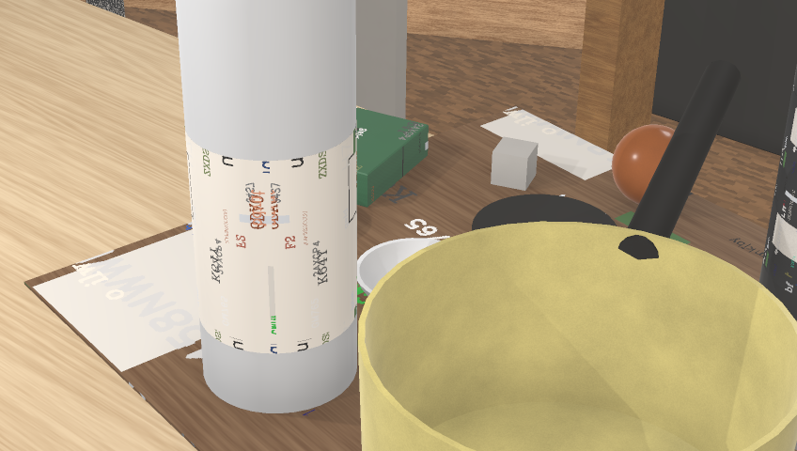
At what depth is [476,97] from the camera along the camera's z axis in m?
3.350

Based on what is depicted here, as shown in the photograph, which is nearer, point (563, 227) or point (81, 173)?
point (563, 227)

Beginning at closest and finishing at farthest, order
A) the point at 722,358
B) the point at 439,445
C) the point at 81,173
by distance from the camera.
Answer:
the point at 439,445 → the point at 722,358 → the point at 81,173

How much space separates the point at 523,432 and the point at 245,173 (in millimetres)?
204

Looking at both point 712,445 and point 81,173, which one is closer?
point 712,445

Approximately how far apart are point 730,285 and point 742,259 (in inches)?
9.19

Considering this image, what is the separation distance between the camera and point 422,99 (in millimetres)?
3336

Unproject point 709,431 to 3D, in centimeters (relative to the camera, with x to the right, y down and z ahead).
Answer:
(16.0, 10.6, 69.3)

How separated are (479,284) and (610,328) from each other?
7.6 centimetres

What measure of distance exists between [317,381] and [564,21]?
2.974 metres

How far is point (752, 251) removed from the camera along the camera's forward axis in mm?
887

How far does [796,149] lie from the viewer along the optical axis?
29.12 inches

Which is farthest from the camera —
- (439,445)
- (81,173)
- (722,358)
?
(81,173)

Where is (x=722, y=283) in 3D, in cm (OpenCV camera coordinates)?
(15.8, 2.8, 65.8)

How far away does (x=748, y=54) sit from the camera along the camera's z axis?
119.70 inches

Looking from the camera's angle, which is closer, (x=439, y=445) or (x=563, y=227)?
(x=439, y=445)

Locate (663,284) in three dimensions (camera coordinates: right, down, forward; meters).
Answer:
(0.134, 0.030, 0.684)

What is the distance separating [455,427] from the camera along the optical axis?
28.26 inches

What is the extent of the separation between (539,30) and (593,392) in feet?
9.745

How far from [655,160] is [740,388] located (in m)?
0.269

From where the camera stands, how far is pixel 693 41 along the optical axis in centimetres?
312.3

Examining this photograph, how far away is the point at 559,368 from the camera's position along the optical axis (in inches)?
28.65

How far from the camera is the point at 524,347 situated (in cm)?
72.0
